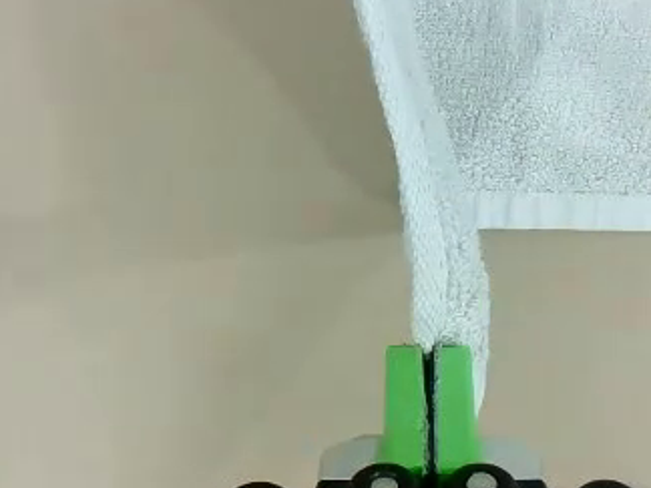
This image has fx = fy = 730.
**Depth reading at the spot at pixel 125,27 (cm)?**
25.3cm

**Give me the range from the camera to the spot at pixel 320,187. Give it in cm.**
28.3cm

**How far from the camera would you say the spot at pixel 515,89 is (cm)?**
26.7cm

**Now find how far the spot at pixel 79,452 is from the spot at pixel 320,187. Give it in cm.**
18.4cm

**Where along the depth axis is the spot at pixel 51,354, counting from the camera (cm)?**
31.4cm

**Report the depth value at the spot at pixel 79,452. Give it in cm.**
34.0cm

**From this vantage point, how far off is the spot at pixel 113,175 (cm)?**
27.8cm

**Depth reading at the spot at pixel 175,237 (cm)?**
29.1cm

